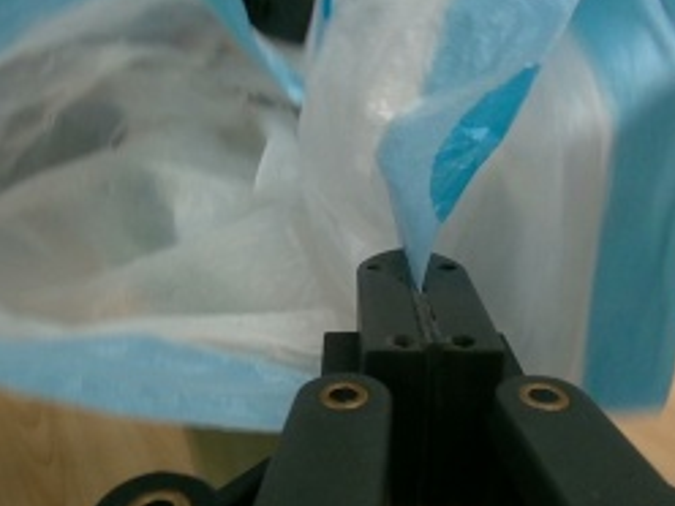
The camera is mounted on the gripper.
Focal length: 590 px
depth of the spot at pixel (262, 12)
Close to 0.244 m.
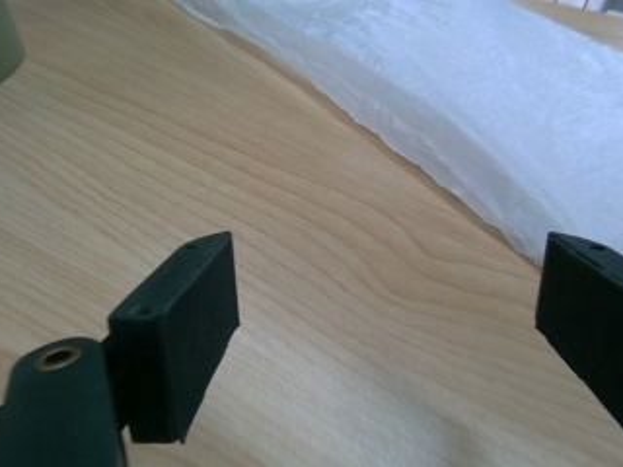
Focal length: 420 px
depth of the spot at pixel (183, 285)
Close to 0.076 m.
